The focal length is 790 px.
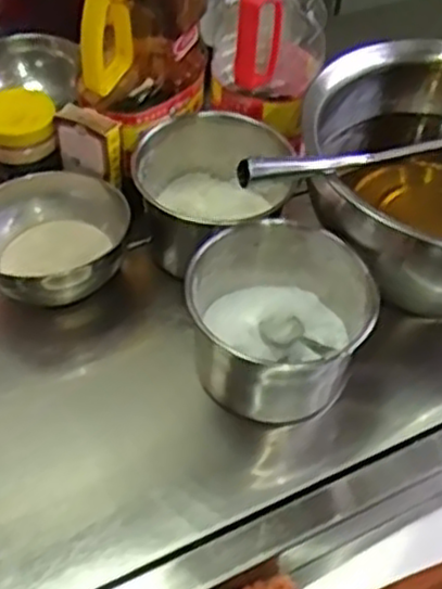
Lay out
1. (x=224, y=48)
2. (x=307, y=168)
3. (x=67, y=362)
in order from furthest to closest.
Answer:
(x=224, y=48), (x=67, y=362), (x=307, y=168)

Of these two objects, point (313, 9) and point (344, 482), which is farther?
point (313, 9)

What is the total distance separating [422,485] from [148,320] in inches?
10.98

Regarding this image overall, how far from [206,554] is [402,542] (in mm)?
361

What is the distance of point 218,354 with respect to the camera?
2.219ft

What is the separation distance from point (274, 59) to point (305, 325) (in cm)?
26.3

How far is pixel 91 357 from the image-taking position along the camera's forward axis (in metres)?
0.706

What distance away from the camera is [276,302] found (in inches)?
28.26

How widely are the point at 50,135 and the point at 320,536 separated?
42.7 cm

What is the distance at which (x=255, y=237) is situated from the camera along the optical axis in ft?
2.191

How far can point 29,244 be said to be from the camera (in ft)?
2.502

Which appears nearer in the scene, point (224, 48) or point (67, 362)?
point (67, 362)

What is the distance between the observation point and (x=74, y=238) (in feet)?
2.472

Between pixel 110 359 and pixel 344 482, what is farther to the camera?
pixel 110 359

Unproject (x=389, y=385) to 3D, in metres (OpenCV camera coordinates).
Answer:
(0.172, 0.093, 0.807)

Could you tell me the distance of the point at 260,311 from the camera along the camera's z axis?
71.2 centimetres

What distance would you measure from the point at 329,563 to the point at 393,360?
0.226m

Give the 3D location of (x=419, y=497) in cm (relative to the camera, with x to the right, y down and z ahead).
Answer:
(16.4, 16.7, 65.6)

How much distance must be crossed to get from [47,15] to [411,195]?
29.74 inches

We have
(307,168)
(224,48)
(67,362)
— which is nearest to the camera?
(307,168)

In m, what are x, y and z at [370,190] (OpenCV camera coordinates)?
(0.152, -0.106, 0.789)

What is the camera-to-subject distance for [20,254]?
0.764 m

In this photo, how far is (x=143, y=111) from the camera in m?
0.725
